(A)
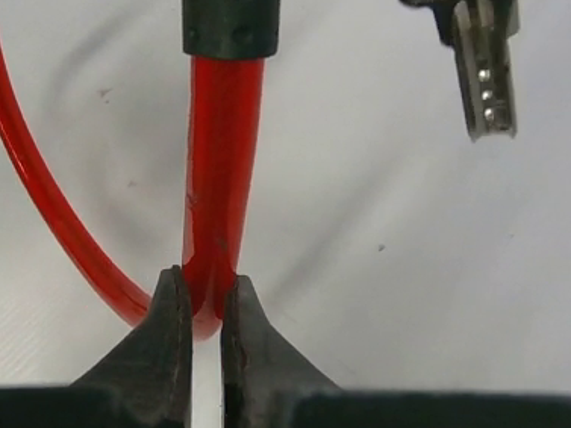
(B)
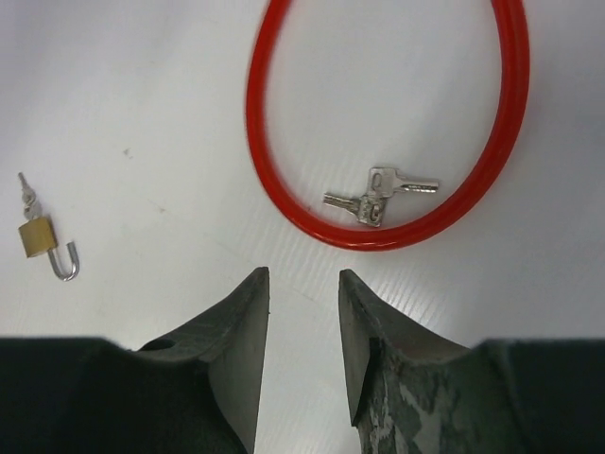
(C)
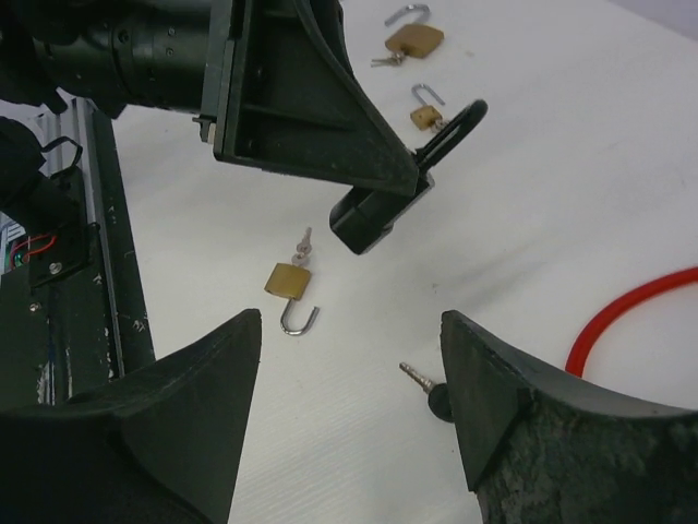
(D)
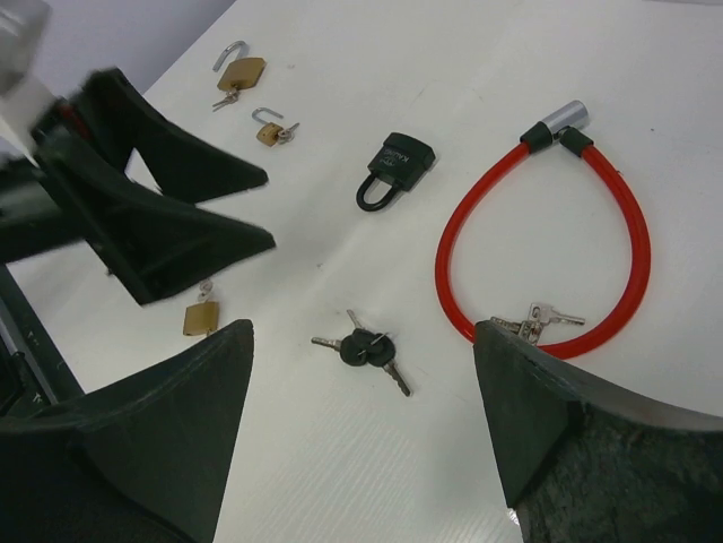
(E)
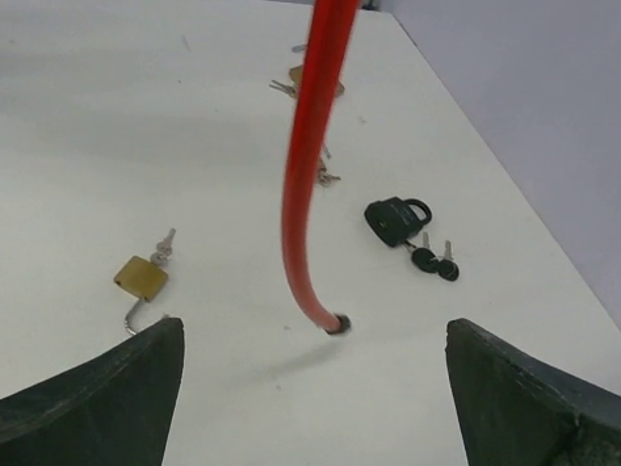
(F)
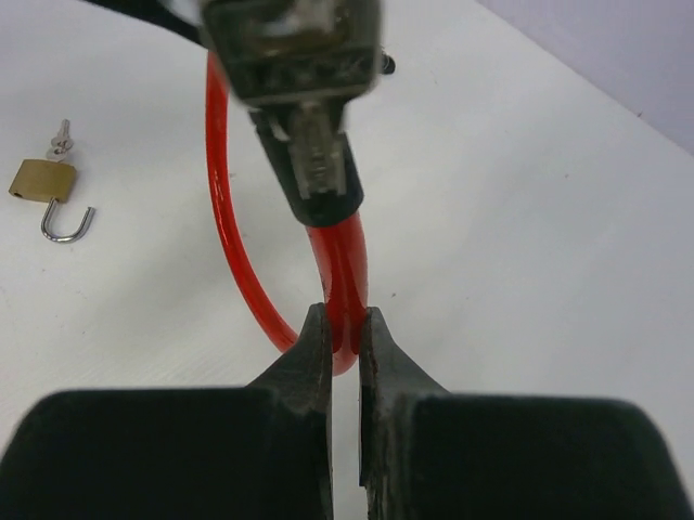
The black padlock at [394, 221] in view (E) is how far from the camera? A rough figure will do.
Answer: 23 in.
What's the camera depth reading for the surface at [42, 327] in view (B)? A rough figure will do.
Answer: 15 in.
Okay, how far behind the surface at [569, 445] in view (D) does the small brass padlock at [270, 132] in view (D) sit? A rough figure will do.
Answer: 19 in.
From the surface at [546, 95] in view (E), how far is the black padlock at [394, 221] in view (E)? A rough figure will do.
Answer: 12 in.
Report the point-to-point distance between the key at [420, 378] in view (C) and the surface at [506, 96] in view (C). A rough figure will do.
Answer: 14 in.
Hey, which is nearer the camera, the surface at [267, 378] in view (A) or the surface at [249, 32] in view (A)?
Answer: The surface at [267, 378] in view (A).
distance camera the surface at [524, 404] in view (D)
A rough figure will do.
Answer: 4 in.
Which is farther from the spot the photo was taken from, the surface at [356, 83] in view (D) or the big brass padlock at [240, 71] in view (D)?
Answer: The big brass padlock at [240, 71] in view (D).
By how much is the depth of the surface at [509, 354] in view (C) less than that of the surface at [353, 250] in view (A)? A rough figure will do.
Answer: 7 in.
